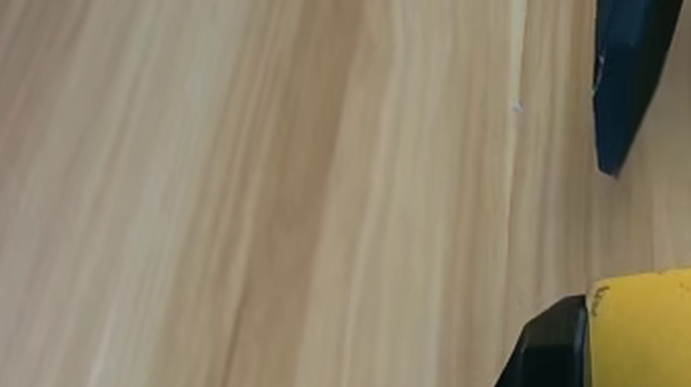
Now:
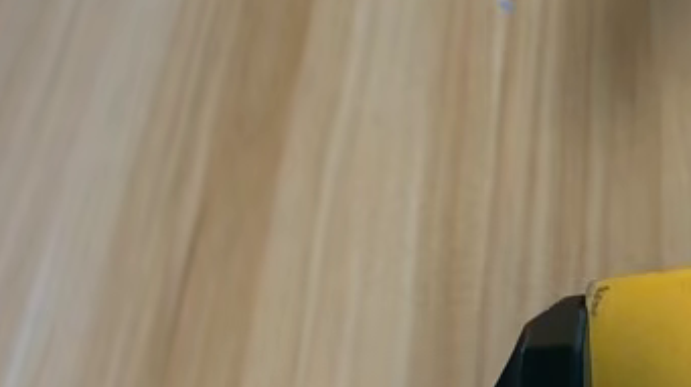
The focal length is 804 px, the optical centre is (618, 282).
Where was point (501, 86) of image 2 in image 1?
[512, 184]
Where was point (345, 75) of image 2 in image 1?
[373, 172]
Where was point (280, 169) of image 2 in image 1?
[315, 257]
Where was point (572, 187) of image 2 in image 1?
[575, 278]
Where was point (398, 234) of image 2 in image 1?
[421, 318]
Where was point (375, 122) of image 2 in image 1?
[400, 216]
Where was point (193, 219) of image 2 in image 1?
[237, 301]
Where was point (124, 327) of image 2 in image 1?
out of view
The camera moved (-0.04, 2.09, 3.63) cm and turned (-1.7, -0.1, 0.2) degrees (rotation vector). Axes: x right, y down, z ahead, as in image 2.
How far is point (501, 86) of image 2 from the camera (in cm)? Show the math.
Match in image 1: (512, 184)
Lens distortion: small
With the camera's turn undone = (512, 184) rotated by (1.7, 0.1, -0.2) degrees = (513, 160)
Disparity in y = 160 - 86 = 74 px
Pixels from centre = 160 - 282 = -122 px
Depth = (focal length × move down - pixels from centre × move ahead) / disparity = (804 × 2.09 - (-122) × 3.63) / 74 = (1680.36 - (-442.86)) / 74 = 2123.22 / 74 = 28.7 cm
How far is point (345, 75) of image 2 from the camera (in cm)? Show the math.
Match in image 1: (373, 172)
Lens distortion: small
With the camera's turn undone = (373, 172) rotated by (1.7, 0.1, -0.2) degrees = (373, 149)
Disparity in y = 149 - 75 = 74 px
Pixels from centre = 149 - 282 = -133 px
Depth = (focal length × move down - pixels from centre × move ahead) / disparity = (804 × 2.09 - (-133) × 3.63) / 74 = (1680.36 - (-482.79)) / 74 = 2163.15 / 74 = 29.2 cm
